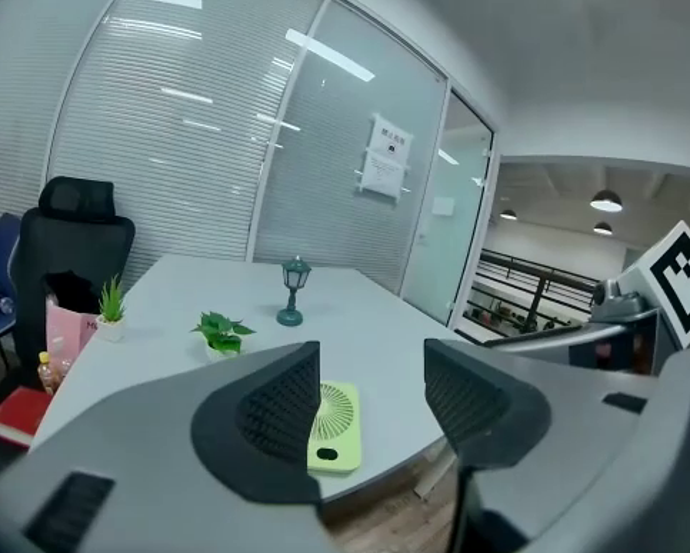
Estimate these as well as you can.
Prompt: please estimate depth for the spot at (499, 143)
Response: Somewhere near 1.76 m.

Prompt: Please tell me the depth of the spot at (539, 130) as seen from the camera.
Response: Approximately 1.43 m.

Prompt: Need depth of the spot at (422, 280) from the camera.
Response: The depth is 1.98 m.

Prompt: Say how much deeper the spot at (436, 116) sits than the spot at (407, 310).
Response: The gap is 0.41 m.

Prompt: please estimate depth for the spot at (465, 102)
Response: 1.39 m.

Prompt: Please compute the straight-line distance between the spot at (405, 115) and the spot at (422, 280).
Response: Somewhere around 1.45 m.

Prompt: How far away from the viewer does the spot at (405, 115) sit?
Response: I'd estimate 1.16 m.

